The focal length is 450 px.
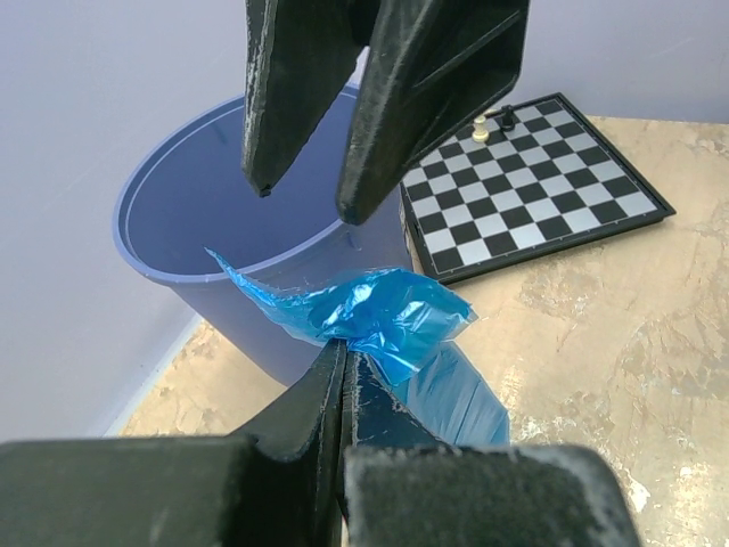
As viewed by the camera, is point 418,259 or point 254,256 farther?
point 418,259

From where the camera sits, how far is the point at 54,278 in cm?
49.8

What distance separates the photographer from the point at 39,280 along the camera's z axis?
1.593 feet

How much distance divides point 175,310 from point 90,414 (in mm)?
169

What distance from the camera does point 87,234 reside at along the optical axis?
51.9 centimetres

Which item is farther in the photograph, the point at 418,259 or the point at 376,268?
the point at 418,259

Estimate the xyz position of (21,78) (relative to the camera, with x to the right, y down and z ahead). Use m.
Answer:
(-0.349, -0.198, 0.438)

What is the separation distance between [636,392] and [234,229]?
457mm

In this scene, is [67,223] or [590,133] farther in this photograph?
[590,133]

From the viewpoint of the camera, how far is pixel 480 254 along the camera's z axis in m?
0.572

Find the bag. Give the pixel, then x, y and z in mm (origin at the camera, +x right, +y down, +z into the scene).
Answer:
(376,313), at (1, 11, 130)

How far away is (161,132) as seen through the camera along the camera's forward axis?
0.573m

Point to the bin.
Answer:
(182, 205)

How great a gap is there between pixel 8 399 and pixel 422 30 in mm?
590

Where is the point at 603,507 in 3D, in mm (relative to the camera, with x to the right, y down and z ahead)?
(16, 16, 30)

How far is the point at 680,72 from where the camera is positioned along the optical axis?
0.643m

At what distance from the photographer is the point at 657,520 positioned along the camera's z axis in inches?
14.89

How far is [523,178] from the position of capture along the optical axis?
639mm

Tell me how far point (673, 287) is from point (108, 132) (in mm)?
682
